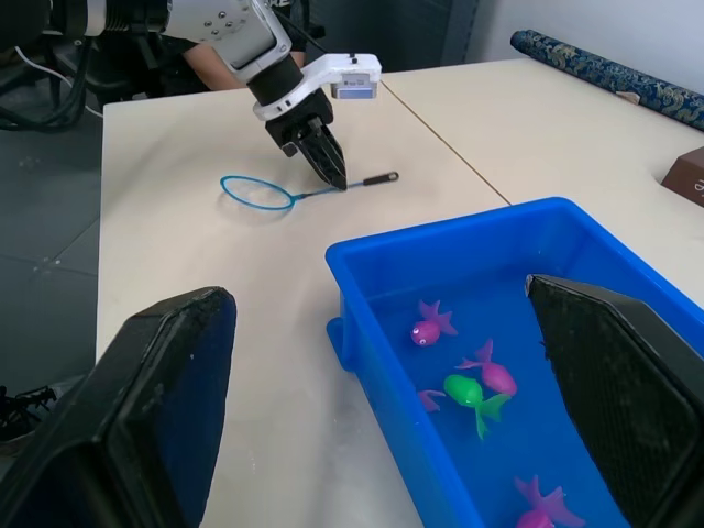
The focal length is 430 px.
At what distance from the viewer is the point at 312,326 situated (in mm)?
319

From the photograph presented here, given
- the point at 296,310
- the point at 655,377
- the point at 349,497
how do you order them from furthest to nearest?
the point at 296,310 → the point at 349,497 → the point at 655,377

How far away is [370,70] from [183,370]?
37.6 centimetres

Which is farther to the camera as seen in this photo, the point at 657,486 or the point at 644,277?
the point at 644,277

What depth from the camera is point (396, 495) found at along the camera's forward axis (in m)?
0.240

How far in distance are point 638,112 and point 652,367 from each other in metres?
0.729

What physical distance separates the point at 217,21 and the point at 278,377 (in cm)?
26.8

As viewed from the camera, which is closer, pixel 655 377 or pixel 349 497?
pixel 655 377

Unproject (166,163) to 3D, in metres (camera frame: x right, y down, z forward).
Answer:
(-0.203, -0.107, 0.467)

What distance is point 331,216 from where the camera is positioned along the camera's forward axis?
0.420m

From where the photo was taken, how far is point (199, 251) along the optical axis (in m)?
0.379

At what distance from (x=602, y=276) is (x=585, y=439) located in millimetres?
262

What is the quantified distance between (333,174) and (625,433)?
38.0 cm

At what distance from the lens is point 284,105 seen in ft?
1.248

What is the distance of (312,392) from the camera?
284mm

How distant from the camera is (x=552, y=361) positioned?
90mm

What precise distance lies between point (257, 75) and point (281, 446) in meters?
0.296

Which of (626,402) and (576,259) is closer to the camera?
(626,402)

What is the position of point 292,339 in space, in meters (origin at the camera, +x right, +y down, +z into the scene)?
(-0.043, 0.056, 0.311)

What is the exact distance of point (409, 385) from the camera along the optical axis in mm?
204

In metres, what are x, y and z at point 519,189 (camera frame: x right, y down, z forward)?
(0.184, -0.079, 0.470)

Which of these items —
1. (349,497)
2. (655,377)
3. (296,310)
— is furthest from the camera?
(296,310)

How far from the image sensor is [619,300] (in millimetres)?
72
